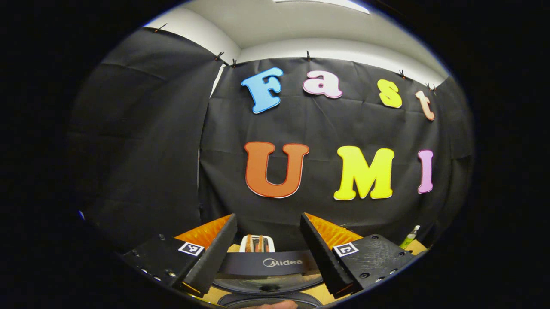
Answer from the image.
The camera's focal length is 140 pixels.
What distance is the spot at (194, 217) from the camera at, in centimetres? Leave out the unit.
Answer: 59.7
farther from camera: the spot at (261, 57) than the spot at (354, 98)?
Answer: Yes.
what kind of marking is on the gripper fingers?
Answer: Each finger has a small square black-and-white tag that looks like a fiducial marker.
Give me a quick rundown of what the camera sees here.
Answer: A fisheye view shows two gripper fingers pointing toward a dark appliance, with a small white item that looks like a toaster behind it. Big colorful letters are fixed to a black cloth backdrop, and the ceiling shows above it.
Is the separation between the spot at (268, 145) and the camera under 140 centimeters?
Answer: Yes.
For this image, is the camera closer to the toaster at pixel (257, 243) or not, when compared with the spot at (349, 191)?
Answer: Yes.
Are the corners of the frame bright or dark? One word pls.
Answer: Dark
